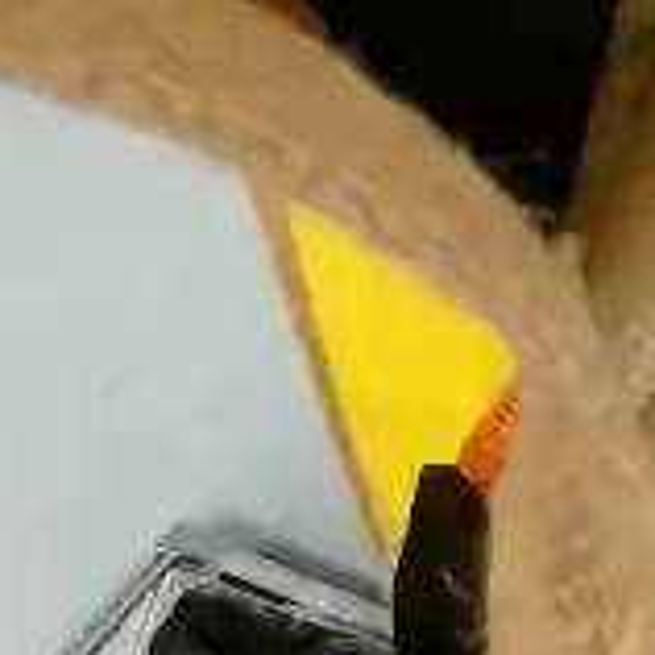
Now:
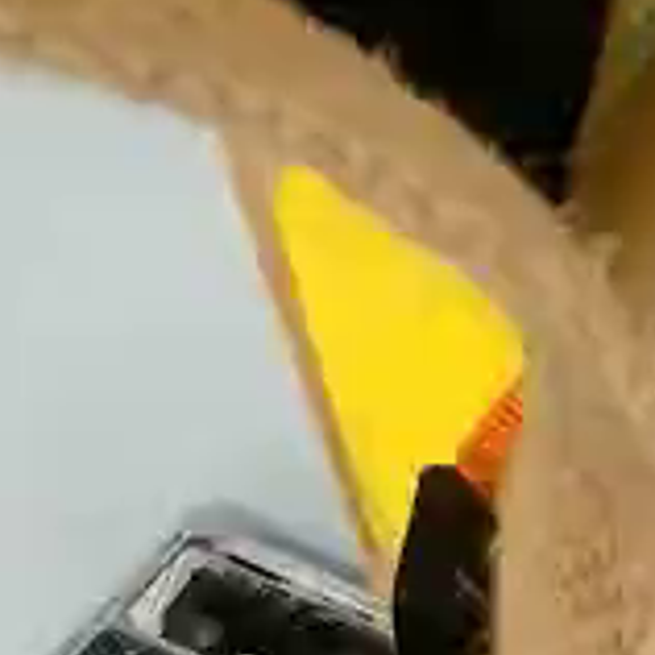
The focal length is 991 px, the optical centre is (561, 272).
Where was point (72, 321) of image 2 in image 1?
[32, 308]
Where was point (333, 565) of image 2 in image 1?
[336, 578]
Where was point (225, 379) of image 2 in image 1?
[212, 369]
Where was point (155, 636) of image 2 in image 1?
out of view
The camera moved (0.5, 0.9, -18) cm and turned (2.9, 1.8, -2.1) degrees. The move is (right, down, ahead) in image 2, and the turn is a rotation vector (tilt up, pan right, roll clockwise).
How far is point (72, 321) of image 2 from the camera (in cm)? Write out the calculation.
Same point in image 1: (32, 308)
Lens distortion: small
Without the rotation = (32, 308) rotated by (-2.9, -1.8, 2.1) degrees = (-12, 339)
Shift in x = -12 − 72 = -84 px
Pixels from centre = -12 − 561 = -573 px
Depth = (focal length × move right − pixels from centre × move ahead) / shift = (991 × 0.5 − (-573) × (-18)) / (-84) = (495.5 − 10314) / (-84) = -9818.5 / (-84) = 116.9 cm
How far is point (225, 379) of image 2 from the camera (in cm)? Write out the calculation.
Same point in image 1: (212, 369)
Lens distortion: small
Without the rotation = (212, 369) rotated by (-2.9, -1.8, 2.1) degrees = (170, 408)
Shift in x = 170 − 225 = -55 px
Pixels from centre = 170 − 561 = -391 px
Depth = (focal length × move right − pixels from centre × move ahead) / shift = (991 × 0.5 − (-391) × (-18)) / (-55) = (495.5 − 7038) / (-55) = -6542.5 / (-55) = 119.0 cm
